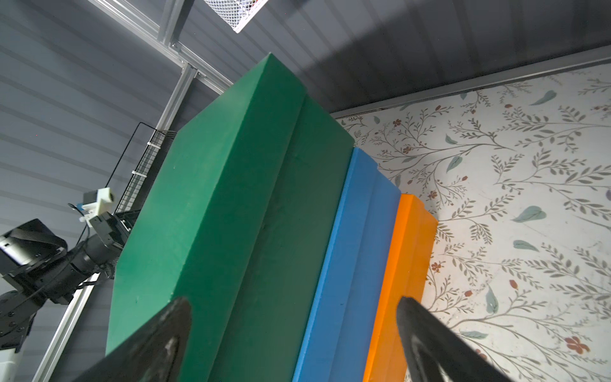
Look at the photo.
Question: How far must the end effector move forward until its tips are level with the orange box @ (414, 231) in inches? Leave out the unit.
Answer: 7.0

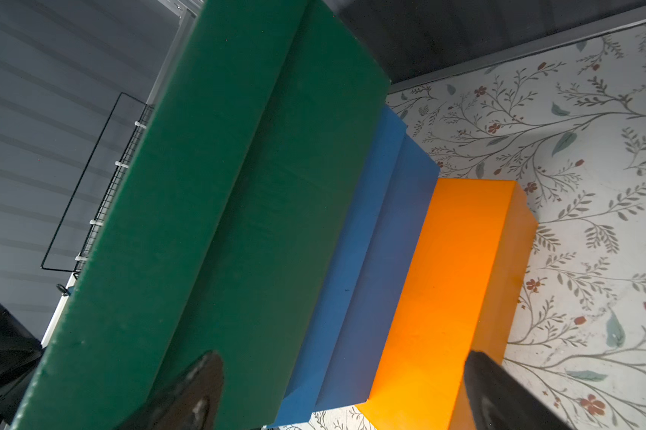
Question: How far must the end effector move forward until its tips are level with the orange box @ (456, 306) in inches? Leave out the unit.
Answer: 4.4

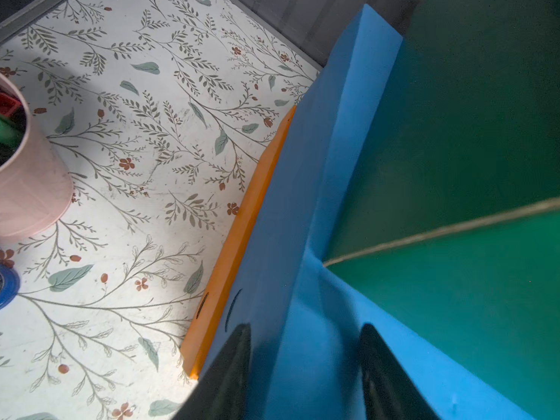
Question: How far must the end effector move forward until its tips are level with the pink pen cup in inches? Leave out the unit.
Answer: 3.6

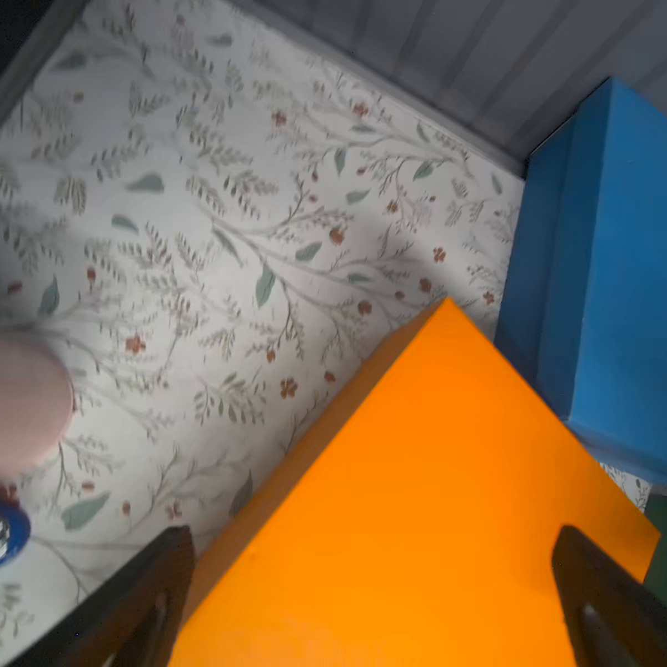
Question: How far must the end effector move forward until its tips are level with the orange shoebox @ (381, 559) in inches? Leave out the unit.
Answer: 3.3

